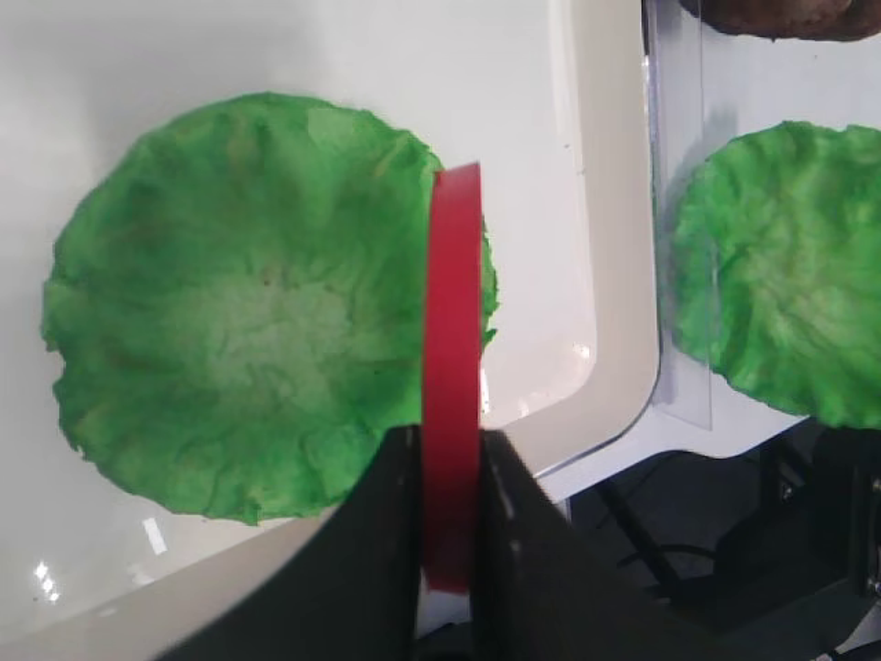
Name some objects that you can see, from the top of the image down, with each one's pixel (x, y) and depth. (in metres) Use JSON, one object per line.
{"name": "white tray", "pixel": [548, 95], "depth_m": 0.231}
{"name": "green lettuce leaf", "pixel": [778, 233], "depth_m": 0.253}
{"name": "green lettuce leaf", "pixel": [234, 313], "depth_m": 0.176}

